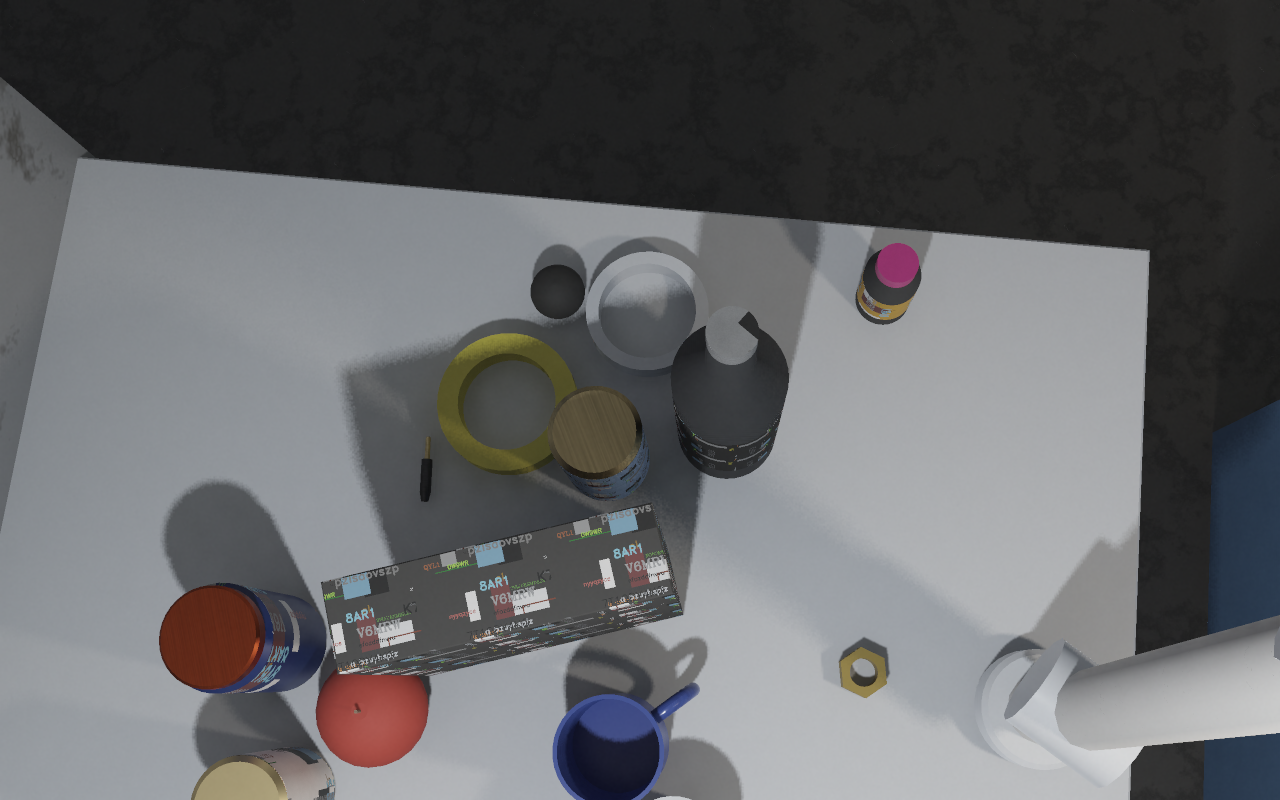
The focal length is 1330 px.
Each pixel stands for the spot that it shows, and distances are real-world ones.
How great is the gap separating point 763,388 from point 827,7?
3.865 ft

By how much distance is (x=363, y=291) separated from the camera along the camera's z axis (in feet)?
3.535

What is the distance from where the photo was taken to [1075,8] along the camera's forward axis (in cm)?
183.4

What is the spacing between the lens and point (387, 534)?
103.6cm

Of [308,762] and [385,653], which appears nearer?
[385,653]

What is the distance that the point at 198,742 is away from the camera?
101.0 centimetres

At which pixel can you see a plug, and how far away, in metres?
[426,473], 1.035 metres

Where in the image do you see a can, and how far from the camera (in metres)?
(599, 442), 0.917 metres

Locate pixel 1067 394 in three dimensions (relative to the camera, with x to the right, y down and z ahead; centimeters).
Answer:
(33.0, -0.4, 103.0)

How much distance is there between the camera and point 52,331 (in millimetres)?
1085

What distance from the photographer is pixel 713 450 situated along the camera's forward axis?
2.993 ft

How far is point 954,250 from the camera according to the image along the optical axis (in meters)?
1.058

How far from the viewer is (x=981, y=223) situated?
69.99 inches

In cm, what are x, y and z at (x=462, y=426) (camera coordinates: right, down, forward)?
(-13.7, 2.0, 102.5)

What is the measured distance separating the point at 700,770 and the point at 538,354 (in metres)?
0.337

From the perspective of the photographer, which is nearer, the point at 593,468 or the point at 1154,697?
the point at 1154,697

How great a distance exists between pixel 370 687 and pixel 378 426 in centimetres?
21.5

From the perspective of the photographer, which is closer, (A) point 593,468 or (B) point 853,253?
(A) point 593,468

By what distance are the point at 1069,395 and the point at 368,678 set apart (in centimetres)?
56.8
